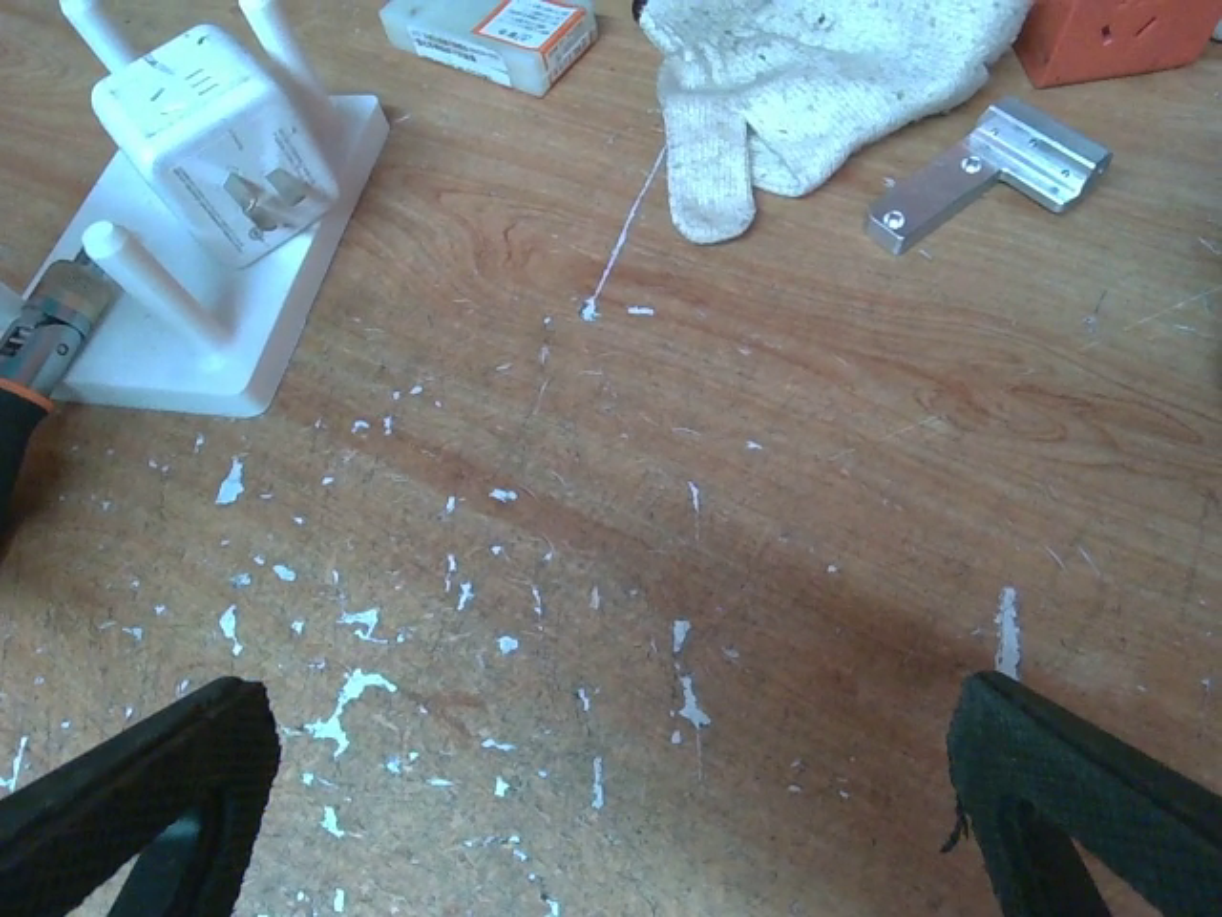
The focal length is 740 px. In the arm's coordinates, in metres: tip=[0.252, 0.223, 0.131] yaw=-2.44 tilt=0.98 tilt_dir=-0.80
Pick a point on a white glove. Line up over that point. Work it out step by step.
White glove: pixel (774, 86)
Going straight down, the gripper lands at: (665, 793)
Gap right in the image ~ 0.053 m
Gap up in the image ~ 0.252 m
Image right, in the arm's axes = (cos(yaw), sin(yaw)) = (cos(-2.44), sin(-2.44)) = (-0.764, -0.645)
Image up, in the arm's axes = (-sin(yaw), cos(yaw)) = (0.645, -0.764)
Move = gap right * image right + gap up * image up = 0.053 * (-0.764, -0.645) + 0.252 * (0.645, -0.764) = (0.122, -0.227) m
Target = tip + move = (0.252, 0.223) + (0.122, -0.227) = (0.374, -0.004) m
Length of the move = sqrt(0.122**2 + (-0.227)**2) = 0.258 m
Already lined up (within 0.02 m)? 0.258 >= 0.02, so no
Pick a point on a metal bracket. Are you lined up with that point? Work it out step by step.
Metal bracket: pixel (1020, 148)
Going straight down, the gripper lands at: (665, 793)
Gap right in the image ~ 0.137 m
Gap up in the image ~ 0.210 m
Image right, in the arm's axes = (cos(yaw), sin(yaw)) = (cos(-2.44), sin(-2.44)) = (-0.764, -0.645)
Image up, in the arm's axes = (-sin(yaw), cos(yaw)) = (0.645, -0.764)
Move = gap right * image right + gap up * image up = 0.137 * (-0.764, -0.645) + 0.210 * (0.645, -0.764) = (0.031, -0.249) m
Target = tip + move = (0.252, 0.223) + (0.031, -0.249) = (0.283, -0.026) m
Length of the move = sqrt(0.031**2 + (-0.249)**2) = 0.251 m
Lined up (within 0.02 m)? 0.251 >= 0.02, so no
